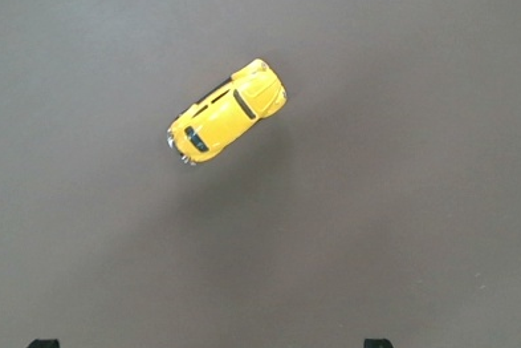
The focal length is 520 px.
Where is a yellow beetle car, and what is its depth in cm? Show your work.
Location: (251, 94)
Edge pixels: (177, 149), (278, 76)
Size in the image = sqrt((278 - 177)^2 + (149 - 76)^2) = 125 px
True size ≈ 10.8 cm
Distance = focal length * true size / size in the image = 520 * 10.8 / 125 = 44.9 cm
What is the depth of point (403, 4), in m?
0.461
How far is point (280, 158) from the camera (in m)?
0.478
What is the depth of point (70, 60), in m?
0.440
